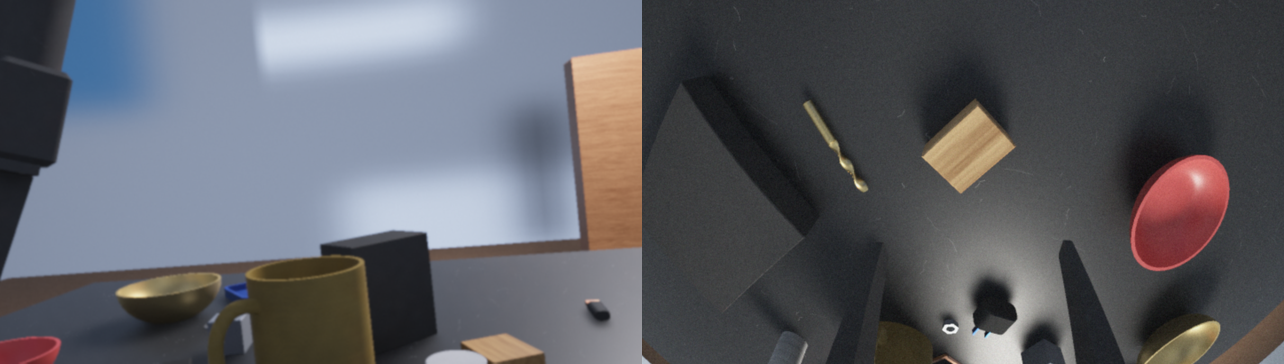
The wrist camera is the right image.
Roughly how far is the nut at column 950, row 329 from the bowl at column 1179, row 212 in the actual scene? Answer in m.
roughly 0.232 meters
Give the depth of the block at column 967, row 147 relative to the camera. Answer in m.
That's 0.170 meters.
the hex key at column 954, row 362 further from lens than the bowl at column 1179, row 212
Yes
Work out how far the surface at column 997, row 12 is from the camera's viewpoint. Answer in m.
Roughly 0.160 meters.
depth check: the plug at column 994, row 316 vs the surface at column 795, row 73, which is farther
The plug at column 994, row 316 is farther.
Where along the depth axis is the nut at column 950, row 329, counting from the camera? Answer in m.
0.260 meters.
